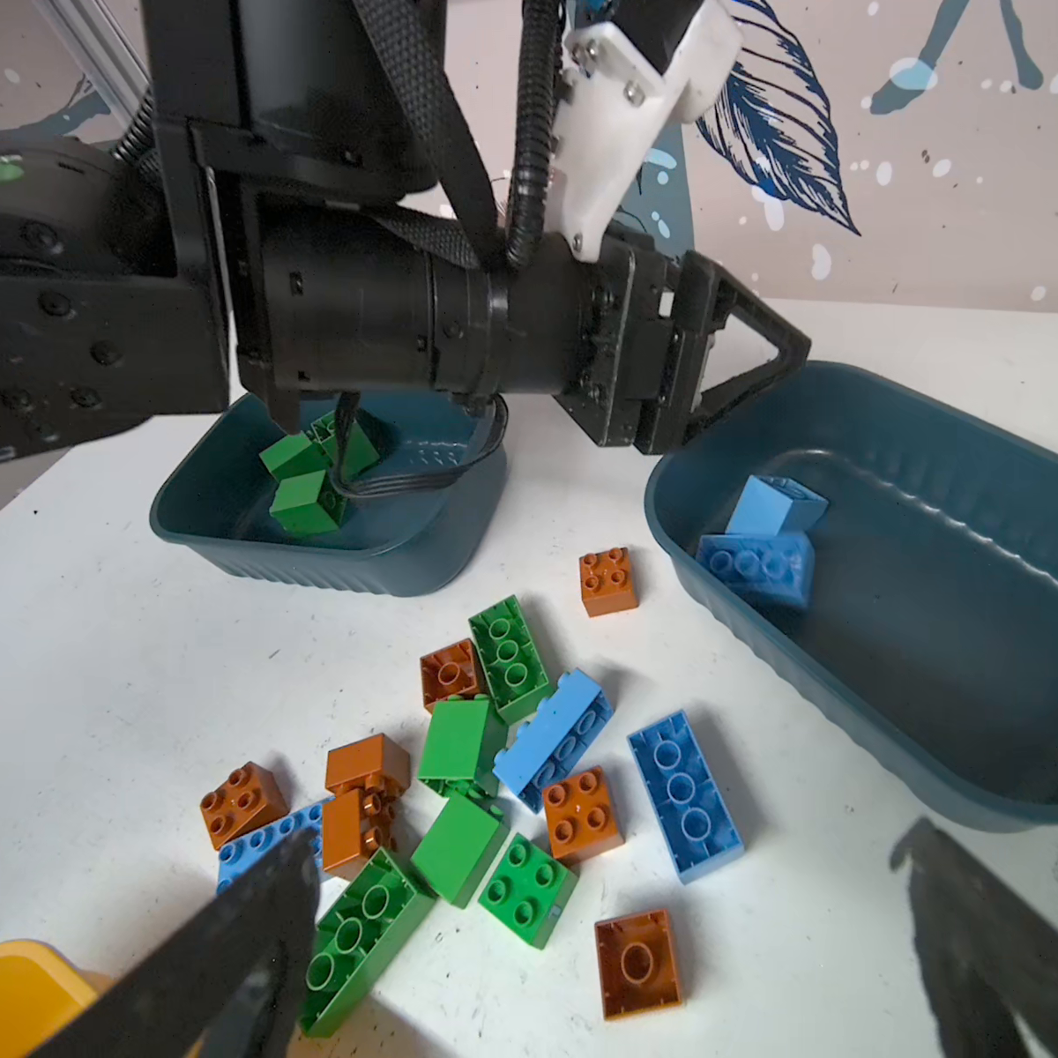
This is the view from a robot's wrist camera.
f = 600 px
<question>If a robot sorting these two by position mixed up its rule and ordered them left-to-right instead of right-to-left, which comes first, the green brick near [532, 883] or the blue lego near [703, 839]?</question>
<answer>the green brick</answer>
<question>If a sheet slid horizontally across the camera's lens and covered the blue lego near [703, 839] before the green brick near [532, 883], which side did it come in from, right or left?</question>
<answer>right</answer>
